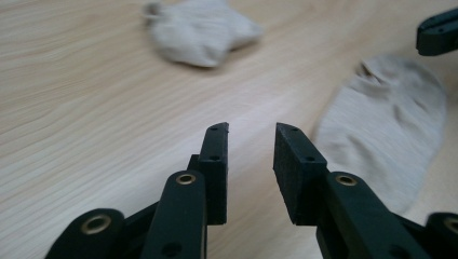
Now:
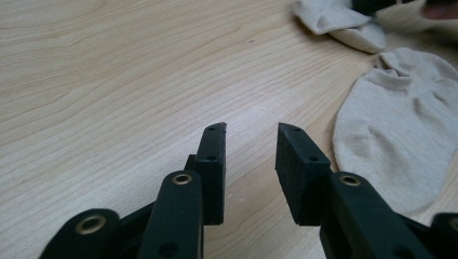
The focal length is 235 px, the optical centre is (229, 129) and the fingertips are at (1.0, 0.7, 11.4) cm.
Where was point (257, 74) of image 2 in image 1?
[241, 85]
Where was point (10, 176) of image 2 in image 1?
out of view
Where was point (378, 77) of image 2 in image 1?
[360, 84]
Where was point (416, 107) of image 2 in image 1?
[396, 113]
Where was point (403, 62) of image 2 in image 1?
[384, 69]
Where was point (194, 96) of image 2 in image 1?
[179, 108]
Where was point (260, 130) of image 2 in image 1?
[246, 138]
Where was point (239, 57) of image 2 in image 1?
[224, 67]
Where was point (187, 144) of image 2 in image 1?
[172, 155]
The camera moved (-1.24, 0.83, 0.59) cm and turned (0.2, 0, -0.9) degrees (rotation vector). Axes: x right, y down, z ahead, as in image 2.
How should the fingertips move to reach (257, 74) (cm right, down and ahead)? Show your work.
In image 1: (241, 85)
Lens distortion: small
Corrected for the turn = (241, 85) rotated by (-0.2, 0, 0.9) degrees = (242, 86)
Parallax in x = 242 - 257 = -15 px
Pixels from centre = 242 - 229 = 13 px
Depth = (focal length × move right - pixels from centre × move ahead) / parallax = (235 × (-1.24) - 13 × 0.59) / (-15) = (-291.4 - 7.67) / (-15) = -299.07 / (-15) = 19.9 cm
Right of the camera = (x - centre x) × depth / focal length = (257 - 229) × 19.9 / 235 = 2.4 cm
Down from the camera = (y - centre y) × depth / focal length = (74 - 129) × 19.9 / 235 = -4.7 cm
Offset = (right, down, depth) - fingertips = (2.4, -4.7, 19.9) - (1.0, 0.7, 11.4) = (1.4, -5.4, 8.5) cm
Would closing now pinch that exact spot? no
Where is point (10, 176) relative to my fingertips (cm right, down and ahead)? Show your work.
In image 1: out of view, so can't triangulate
Estimated depth ≈ 13.2 cm
Right of the camera = (x - centre x) × depth / focal length = (10 - 229) × 13.2 / 235 = -12.3 cm
Down from the camera = (y - centre y) × depth / focal length = (176 - 129) × 13.2 / 235 = 2.6 cm
Offset = (right, down, depth) - fingertips = (-12.3, 2.6, 13.2) - (1.0, 0.7, 11.4) = (-13.3, 1.9, 1.8) cm
Would closing now pinch that exact spot? no
